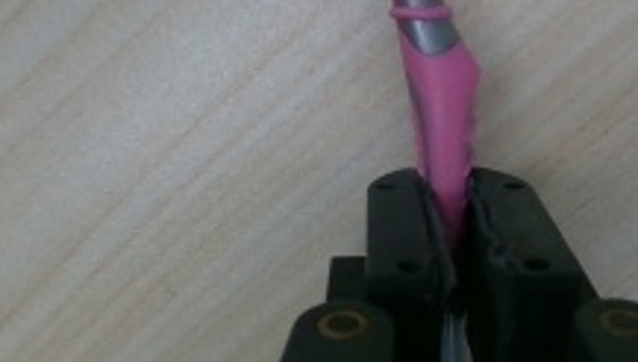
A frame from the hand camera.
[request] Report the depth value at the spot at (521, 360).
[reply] about 7.3cm
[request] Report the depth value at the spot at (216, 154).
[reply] about 12.2cm
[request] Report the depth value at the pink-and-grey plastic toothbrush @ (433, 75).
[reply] about 8.5cm
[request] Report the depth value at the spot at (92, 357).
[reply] about 13.3cm
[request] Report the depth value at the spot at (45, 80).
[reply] about 12.7cm
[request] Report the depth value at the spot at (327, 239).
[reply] about 11.9cm
